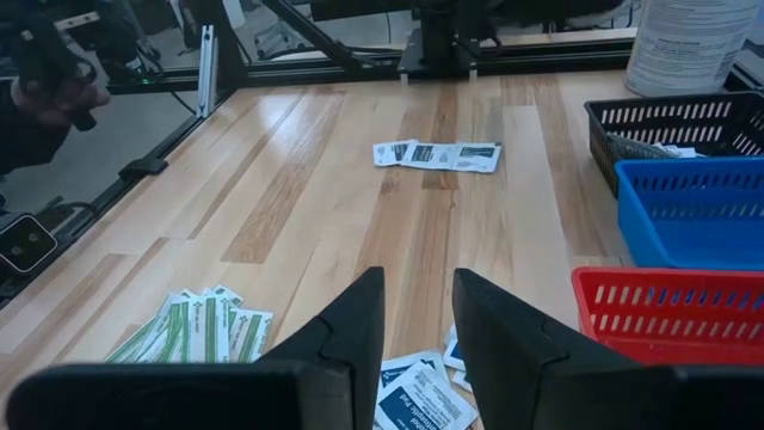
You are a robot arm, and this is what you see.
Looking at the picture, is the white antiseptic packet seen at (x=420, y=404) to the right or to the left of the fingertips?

right

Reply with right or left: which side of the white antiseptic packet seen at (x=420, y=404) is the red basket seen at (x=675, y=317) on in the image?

right

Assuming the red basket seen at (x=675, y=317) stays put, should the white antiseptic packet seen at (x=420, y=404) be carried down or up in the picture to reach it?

up

